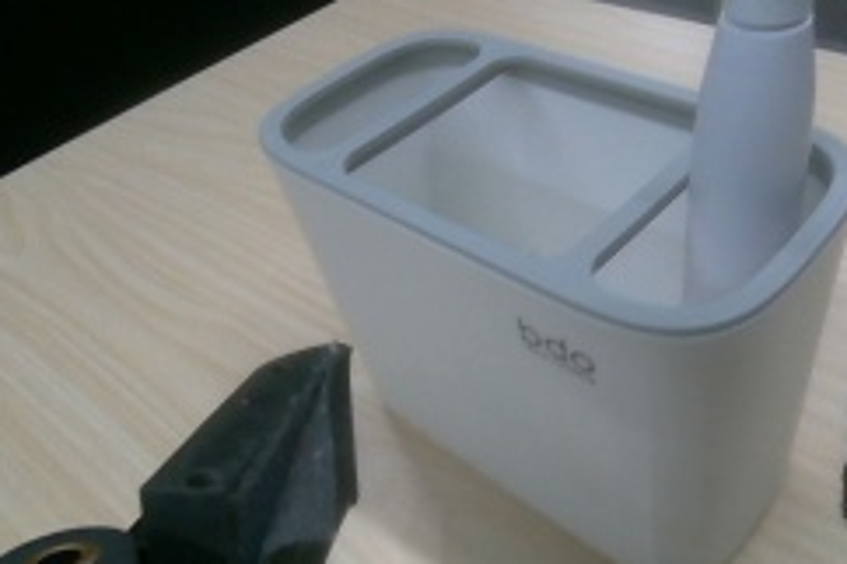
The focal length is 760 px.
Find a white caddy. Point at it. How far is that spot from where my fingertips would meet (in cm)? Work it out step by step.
Where the fingertips would meet: pixel (590, 384), depth ≈ 11.2 cm
White caddy: pixel (561, 320), depth ≈ 15.2 cm
Ahead = object depth - fingertip depth = 15.2 - 11.2 = 4.0 cm
Right of the fingertips ≈ -0.3 cm
Down from the fingertips ≈ -1.0 cm
Distance = √(ahead² + right² + down²) = √(4.0² + (-0.3)² + (-1.0)²) = 4.1 cm
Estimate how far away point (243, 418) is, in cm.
7.8
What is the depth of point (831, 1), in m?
1.888
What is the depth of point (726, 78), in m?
0.140
